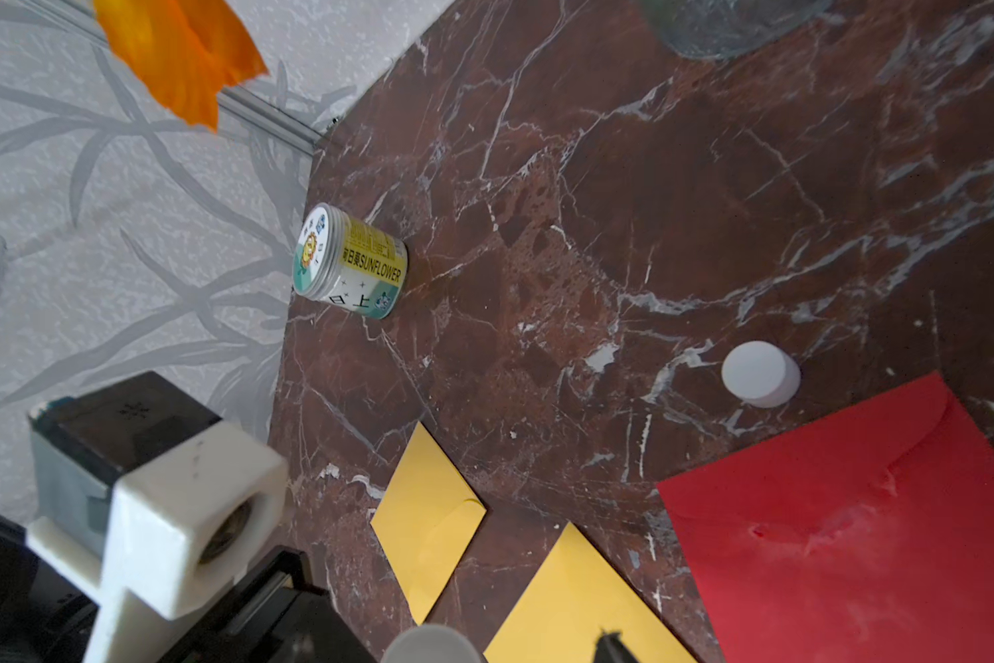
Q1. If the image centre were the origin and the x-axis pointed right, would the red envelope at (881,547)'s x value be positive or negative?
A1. Positive.

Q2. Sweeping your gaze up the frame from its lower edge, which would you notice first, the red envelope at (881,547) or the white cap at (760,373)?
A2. The red envelope.

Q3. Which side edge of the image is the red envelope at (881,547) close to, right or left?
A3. Right.

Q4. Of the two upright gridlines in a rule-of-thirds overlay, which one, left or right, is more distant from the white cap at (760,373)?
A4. Left.

